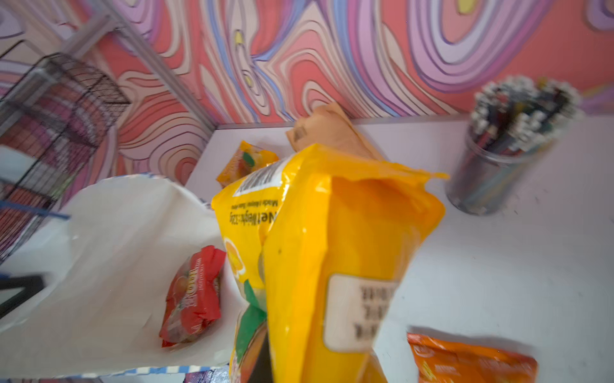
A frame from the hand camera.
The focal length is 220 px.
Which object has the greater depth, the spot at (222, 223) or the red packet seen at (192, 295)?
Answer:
The red packet seen at (192, 295).
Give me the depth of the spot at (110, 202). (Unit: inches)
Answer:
Roughly 10.4 inches.
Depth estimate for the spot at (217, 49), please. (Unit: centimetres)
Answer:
Roughly 56.0 centimetres.
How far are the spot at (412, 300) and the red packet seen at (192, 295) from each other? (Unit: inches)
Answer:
Roughly 14.6 inches.
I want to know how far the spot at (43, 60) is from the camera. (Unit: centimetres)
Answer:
Roughly 44.7 centimetres.
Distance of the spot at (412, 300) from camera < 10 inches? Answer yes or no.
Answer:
No.
